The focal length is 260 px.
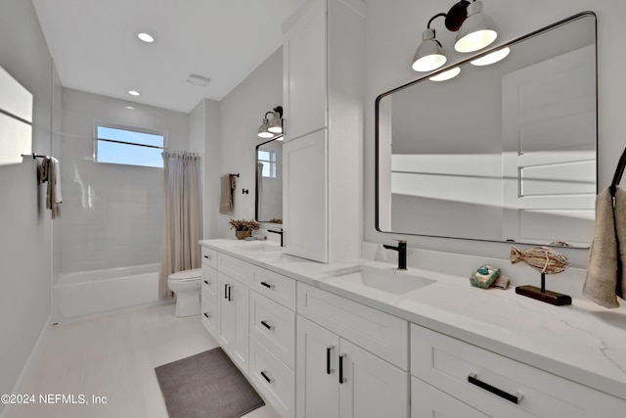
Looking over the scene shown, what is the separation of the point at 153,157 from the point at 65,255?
5.31ft

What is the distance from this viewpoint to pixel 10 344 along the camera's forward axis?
5.12 feet

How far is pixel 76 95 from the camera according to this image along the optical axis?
10.9 ft

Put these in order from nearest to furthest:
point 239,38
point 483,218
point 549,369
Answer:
point 549,369 < point 483,218 < point 239,38

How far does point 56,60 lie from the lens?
2645mm

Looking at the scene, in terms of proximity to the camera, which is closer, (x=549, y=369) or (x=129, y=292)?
(x=549, y=369)

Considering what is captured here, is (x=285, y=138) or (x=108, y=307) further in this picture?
(x=108, y=307)

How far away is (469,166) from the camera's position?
1288 millimetres

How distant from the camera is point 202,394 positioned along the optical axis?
5.64ft

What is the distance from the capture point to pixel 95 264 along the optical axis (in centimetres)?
343

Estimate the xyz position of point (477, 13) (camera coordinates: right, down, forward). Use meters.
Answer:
(0.70, -0.83, 1.12)

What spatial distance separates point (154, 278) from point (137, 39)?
258cm

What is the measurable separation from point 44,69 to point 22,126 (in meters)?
1.05

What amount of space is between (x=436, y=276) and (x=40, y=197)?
3056 mm

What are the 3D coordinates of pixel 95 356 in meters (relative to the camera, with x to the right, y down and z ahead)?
(-1.77, 1.20, 2.16)

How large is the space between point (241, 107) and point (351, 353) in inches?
115

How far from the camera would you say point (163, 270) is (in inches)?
129

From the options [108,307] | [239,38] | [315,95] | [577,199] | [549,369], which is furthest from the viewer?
[108,307]

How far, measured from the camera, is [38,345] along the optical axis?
2.13 meters

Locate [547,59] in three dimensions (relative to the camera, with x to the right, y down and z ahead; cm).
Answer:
(93, -59, 105)

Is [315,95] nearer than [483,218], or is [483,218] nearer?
[483,218]

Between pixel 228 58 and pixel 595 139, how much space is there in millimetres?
2822

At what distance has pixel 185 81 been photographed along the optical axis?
3.10m
